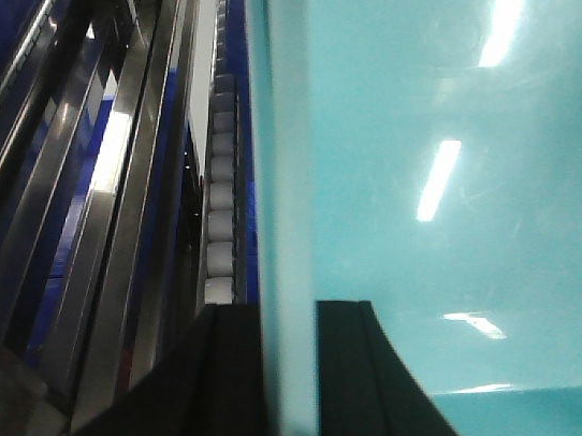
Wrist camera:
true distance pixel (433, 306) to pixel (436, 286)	1 centimetre
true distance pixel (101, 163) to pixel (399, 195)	37 centimetres
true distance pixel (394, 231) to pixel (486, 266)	4 centimetres
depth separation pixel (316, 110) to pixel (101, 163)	30 centimetres
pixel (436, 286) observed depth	24 centimetres
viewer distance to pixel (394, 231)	23 centimetres
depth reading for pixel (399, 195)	23 centimetres
